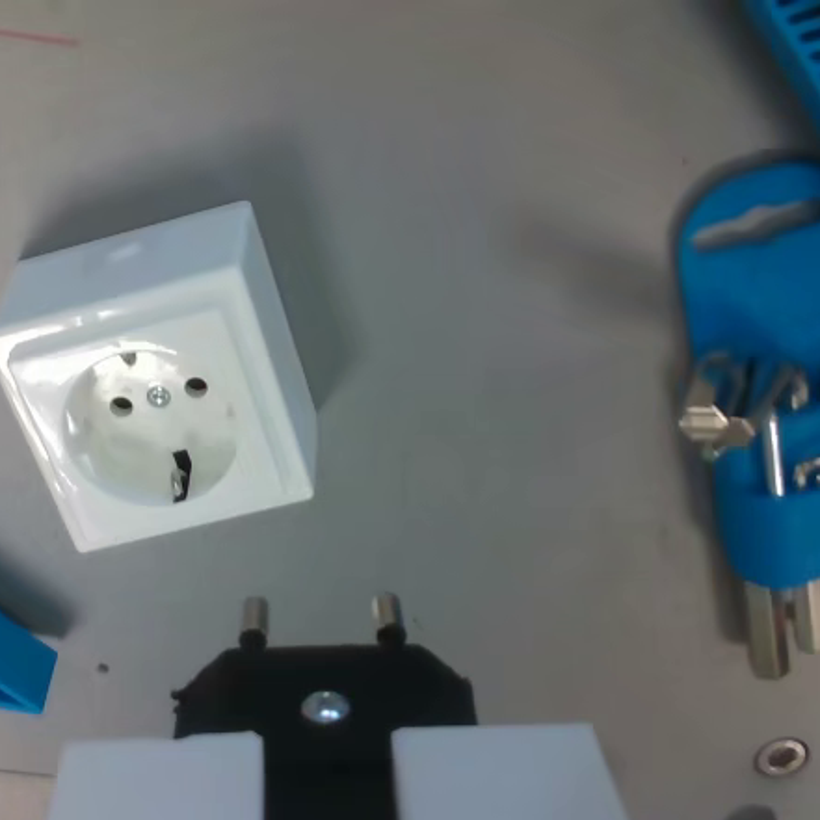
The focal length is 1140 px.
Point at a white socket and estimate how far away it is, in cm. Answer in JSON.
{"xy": [140, 348], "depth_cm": 24.8}
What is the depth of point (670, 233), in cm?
28.7
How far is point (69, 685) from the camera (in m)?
0.362
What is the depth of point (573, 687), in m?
0.360
